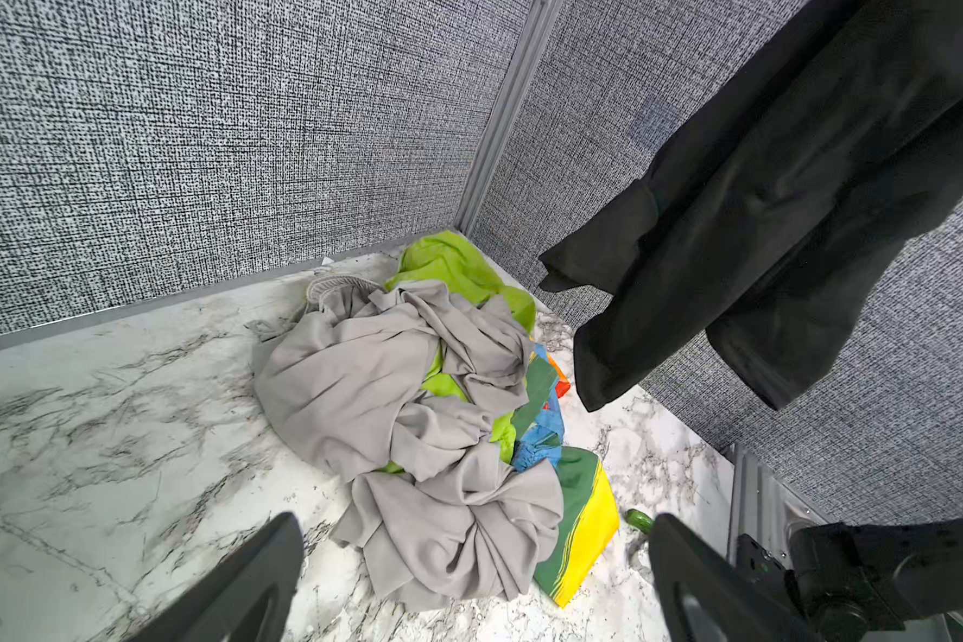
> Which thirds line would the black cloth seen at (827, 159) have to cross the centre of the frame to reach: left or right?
left
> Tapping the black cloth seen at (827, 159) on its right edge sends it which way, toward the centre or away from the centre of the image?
toward the centre
